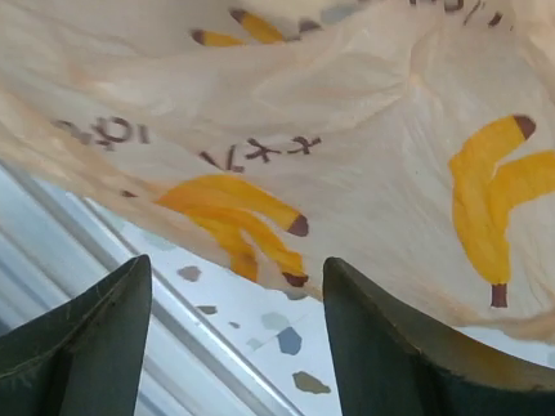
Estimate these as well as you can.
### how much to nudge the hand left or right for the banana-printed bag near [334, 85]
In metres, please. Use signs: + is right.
0.034

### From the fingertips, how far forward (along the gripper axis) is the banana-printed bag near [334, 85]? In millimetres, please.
64

